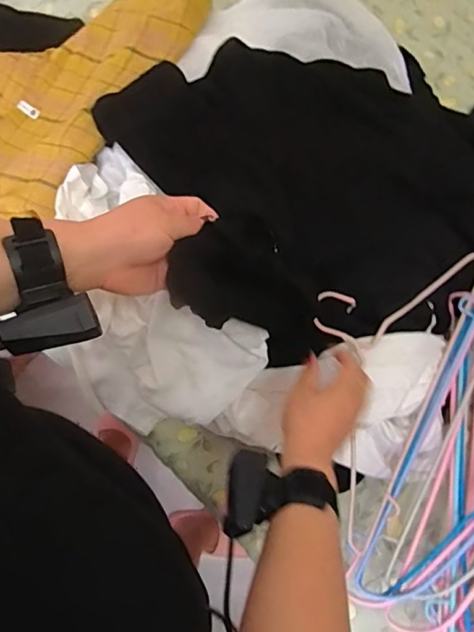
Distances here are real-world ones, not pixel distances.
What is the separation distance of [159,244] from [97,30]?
62.2 cm

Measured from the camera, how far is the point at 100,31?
2.744ft

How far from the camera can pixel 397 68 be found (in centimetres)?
80.3

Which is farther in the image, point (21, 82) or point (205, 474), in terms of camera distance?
point (21, 82)

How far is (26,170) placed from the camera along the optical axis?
29.38 inches

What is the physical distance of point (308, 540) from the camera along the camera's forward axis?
368mm

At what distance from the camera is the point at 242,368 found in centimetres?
63.9

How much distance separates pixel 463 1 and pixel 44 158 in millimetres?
770

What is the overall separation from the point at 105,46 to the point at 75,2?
0.625 feet

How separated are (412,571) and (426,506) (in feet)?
0.263

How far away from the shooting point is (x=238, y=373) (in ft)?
2.104

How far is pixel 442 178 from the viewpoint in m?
0.655

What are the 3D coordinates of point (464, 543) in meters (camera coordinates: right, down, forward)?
(0.268, 0.268, 0.566)

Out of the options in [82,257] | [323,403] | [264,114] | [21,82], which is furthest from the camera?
[21,82]

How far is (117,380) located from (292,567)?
477 millimetres

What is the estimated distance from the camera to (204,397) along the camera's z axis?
652mm

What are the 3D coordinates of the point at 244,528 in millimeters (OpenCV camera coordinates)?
(6, 175, 403)

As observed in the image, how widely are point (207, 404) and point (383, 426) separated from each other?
9.37 inches

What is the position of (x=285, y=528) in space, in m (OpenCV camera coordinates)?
(0.038, 0.166, 0.380)

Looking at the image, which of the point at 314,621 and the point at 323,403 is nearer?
the point at 314,621

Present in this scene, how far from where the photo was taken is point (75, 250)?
38.7cm

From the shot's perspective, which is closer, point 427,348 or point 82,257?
point 82,257

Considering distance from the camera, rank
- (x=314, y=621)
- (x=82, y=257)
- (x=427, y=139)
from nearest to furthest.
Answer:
(x=314, y=621) < (x=82, y=257) < (x=427, y=139)
